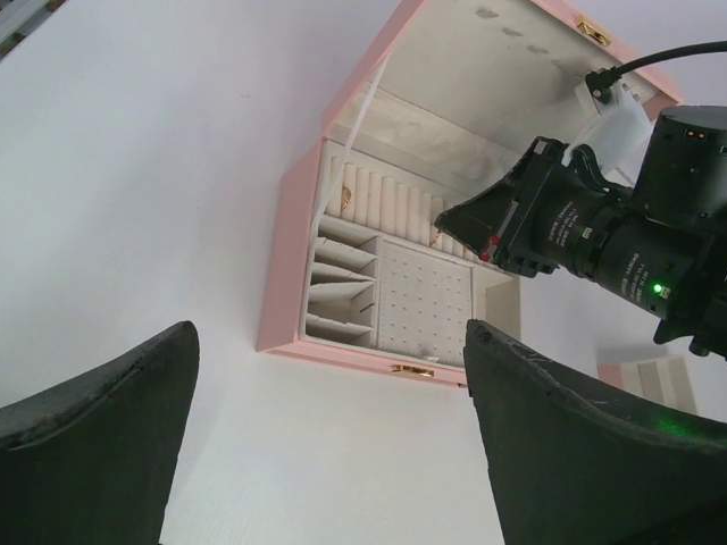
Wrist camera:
I'd like to know which is nearer the camera: pixel 69,349 or pixel 384,397. Reply in plain English.
Answer: Pixel 69,349 sits closer.
Need the closer of pixel 705,409 and pixel 511,295 to the camera. Reply in plain English.
Answer: Pixel 511,295, by the look of it.
Can you measure pixel 69,349 to pixel 384,397, in millimeters? Reply in plain English.
Answer: approx 273 millimeters
How much distance separates the camera from pixel 720,98, in millimeters? Reply in plain English.
Answer: Maybe 668 millimeters.
What distance separates pixel 626,74 from pixel 511,295, in millimeters? Reply in plain English.
Answer: That's roughly 212 millimeters.
